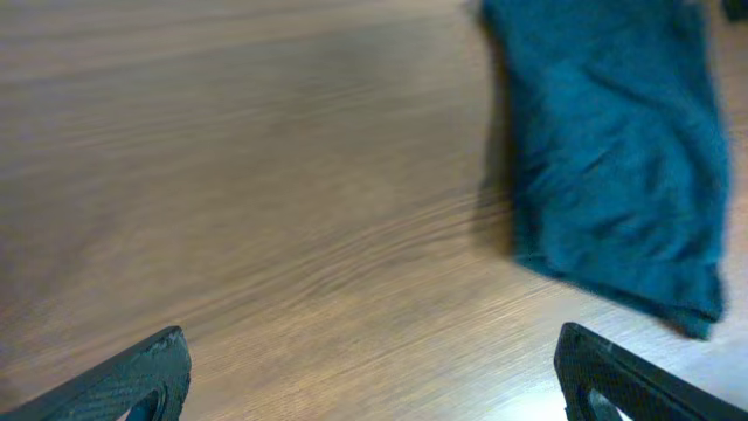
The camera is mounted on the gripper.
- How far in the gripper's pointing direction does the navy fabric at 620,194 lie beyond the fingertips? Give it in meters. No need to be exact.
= 0.29
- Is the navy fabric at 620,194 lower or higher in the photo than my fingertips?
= higher
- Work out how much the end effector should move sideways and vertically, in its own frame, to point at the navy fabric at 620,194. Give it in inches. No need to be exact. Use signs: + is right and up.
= (+10, -3)
